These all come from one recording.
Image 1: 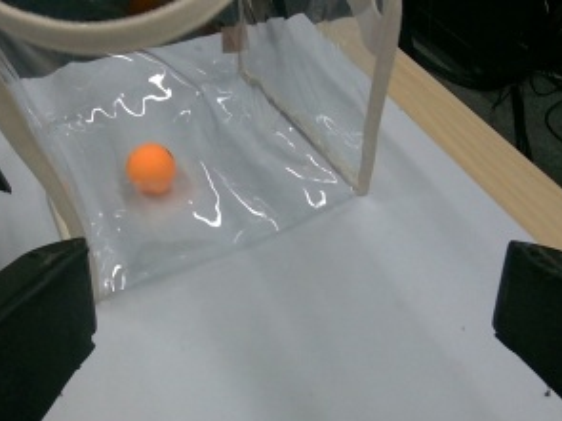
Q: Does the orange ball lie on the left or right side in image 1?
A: left
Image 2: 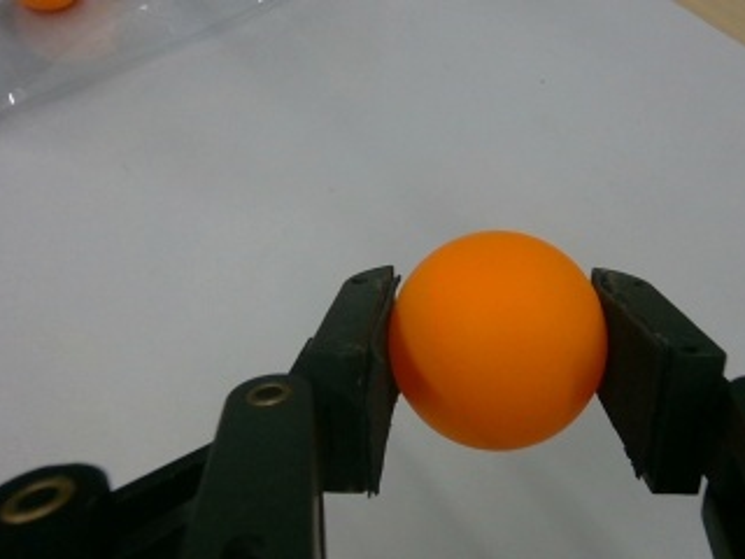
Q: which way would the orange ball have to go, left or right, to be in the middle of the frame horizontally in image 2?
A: left
